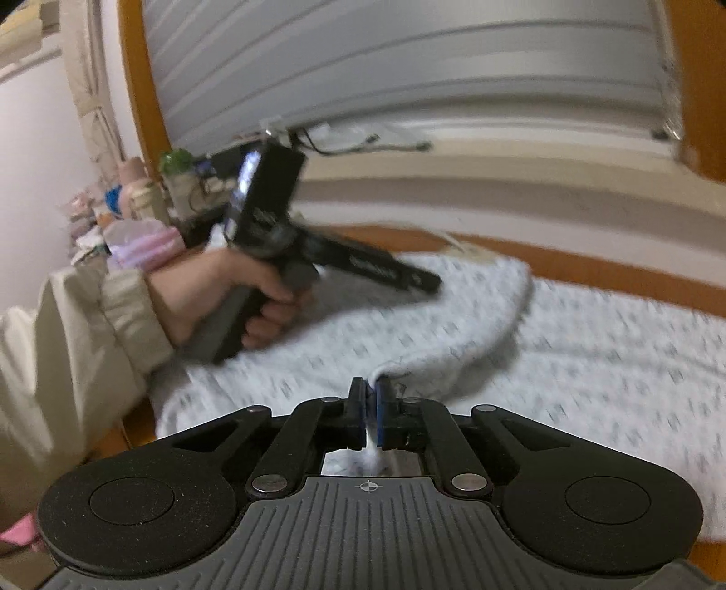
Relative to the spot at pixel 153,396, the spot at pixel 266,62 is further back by 310 mm.
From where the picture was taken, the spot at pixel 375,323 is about 290 mm away.
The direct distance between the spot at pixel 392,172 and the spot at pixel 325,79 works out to 281 mm.
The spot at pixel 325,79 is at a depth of 524 mm.
